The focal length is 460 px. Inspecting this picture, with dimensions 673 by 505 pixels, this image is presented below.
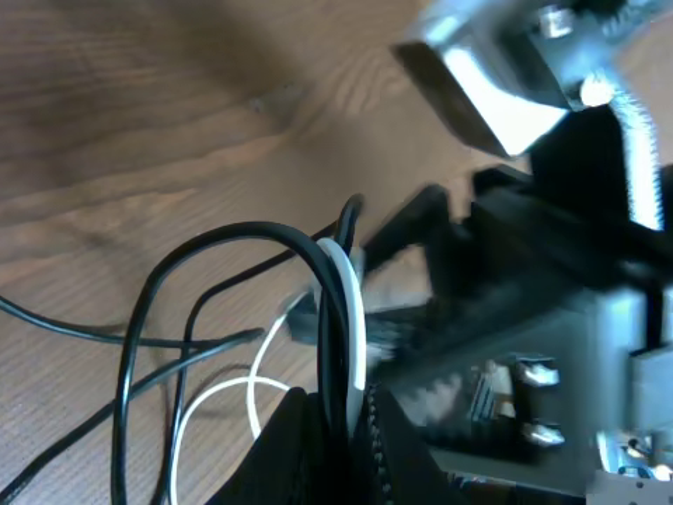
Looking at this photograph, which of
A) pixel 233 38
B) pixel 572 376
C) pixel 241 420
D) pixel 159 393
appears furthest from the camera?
pixel 233 38

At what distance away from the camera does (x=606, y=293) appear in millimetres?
99

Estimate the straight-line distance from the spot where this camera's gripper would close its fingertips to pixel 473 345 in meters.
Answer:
0.038

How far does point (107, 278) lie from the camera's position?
0.260 metres

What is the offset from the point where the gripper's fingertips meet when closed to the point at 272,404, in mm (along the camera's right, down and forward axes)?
(-48, 80, 245)

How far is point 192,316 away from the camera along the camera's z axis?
0.300m

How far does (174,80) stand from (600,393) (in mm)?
323

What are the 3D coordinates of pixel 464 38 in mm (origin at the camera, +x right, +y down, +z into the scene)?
(31, -51, 109)

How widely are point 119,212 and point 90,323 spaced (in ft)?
0.223

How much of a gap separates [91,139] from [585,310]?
0.273m

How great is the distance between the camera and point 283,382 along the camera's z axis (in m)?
0.354

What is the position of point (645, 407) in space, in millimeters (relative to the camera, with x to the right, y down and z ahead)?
(77, 39, 111)

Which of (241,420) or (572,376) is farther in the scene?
(241,420)

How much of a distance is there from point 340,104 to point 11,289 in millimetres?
372

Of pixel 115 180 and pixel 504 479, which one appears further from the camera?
pixel 115 180

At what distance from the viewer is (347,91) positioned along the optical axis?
1.718 feet

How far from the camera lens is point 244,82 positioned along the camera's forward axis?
1.266 ft

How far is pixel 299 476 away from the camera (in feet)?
0.218

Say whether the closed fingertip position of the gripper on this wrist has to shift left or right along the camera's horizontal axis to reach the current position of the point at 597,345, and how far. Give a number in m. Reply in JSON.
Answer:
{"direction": "right", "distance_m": 0.060}

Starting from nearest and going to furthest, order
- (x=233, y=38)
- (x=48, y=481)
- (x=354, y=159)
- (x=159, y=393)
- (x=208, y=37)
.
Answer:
(x=48, y=481)
(x=159, y=393)
(x=208, y=37)
(x=233, y=38)
(x=354, y=159)

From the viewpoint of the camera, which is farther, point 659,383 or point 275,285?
point 275,285

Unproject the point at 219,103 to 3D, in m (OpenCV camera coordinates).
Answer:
(-0.092, -0.117, 0.357)

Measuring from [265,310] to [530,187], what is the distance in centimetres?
24.2

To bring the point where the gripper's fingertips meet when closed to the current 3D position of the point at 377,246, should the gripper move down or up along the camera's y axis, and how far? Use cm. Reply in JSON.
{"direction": "up", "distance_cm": 3.6}

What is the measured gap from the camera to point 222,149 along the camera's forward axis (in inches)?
13.76

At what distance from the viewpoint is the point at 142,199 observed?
287mm

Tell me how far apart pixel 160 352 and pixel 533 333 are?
9.19 inches
